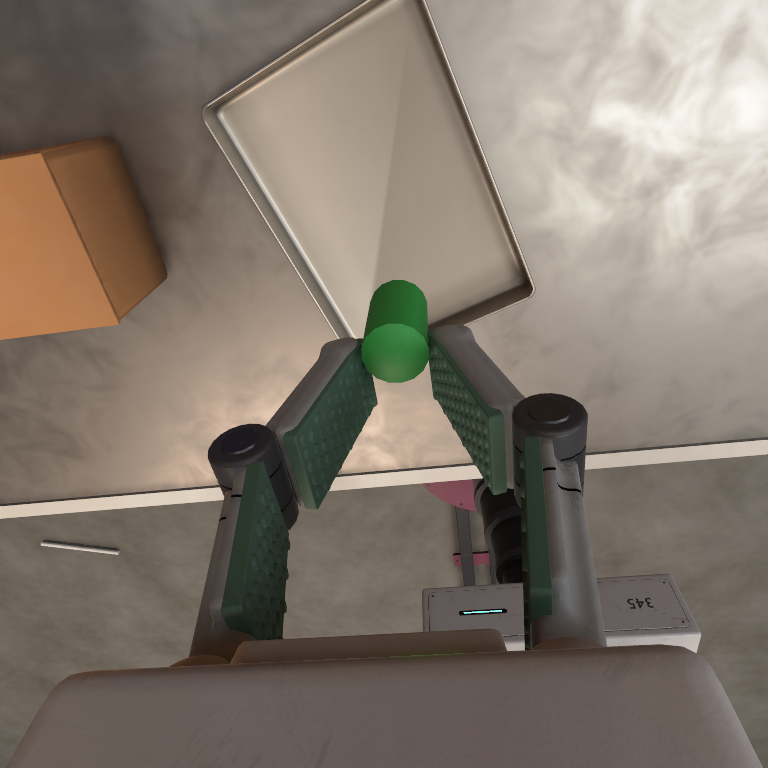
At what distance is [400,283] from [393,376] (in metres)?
0.036

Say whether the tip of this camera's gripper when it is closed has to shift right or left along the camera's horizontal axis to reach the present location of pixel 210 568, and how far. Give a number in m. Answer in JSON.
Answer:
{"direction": "left", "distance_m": 0.038}

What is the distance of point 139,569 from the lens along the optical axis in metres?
2.053

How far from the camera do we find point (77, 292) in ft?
1.427

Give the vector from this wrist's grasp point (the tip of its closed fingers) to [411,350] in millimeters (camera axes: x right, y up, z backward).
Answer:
(3, 9, 10)

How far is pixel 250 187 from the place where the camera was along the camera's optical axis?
469 mm

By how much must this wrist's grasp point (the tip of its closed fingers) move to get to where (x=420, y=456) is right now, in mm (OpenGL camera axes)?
(41, -93, -501)

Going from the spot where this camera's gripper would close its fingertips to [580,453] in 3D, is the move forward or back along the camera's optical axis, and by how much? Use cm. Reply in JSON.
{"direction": "back", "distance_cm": 4.7}

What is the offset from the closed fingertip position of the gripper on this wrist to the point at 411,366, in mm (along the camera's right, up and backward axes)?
(3, 4, 7)

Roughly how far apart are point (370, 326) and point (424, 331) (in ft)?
0.052

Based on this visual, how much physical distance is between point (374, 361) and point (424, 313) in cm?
2.6

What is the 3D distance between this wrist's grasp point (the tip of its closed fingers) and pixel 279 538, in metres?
0.062

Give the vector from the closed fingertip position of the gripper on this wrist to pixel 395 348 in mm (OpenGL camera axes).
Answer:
(-2, 9, 10)

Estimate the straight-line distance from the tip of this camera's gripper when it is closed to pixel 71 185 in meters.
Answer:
0.384

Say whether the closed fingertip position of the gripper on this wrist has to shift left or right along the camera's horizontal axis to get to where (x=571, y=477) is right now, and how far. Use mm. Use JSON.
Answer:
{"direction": "right", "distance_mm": 33}

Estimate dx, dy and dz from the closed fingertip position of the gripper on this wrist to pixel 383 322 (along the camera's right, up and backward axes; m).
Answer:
(-0.005, 0.017, 0.009)

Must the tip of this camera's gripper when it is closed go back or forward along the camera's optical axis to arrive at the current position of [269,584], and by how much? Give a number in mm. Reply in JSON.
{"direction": "back", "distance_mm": 59}

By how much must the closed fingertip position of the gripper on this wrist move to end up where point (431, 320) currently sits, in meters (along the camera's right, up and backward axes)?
(0.046, 0.067, -0.397)

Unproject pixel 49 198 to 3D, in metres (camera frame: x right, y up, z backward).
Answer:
(-0.254, 0.141, -0.395)

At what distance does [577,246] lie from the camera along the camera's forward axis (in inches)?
20.09
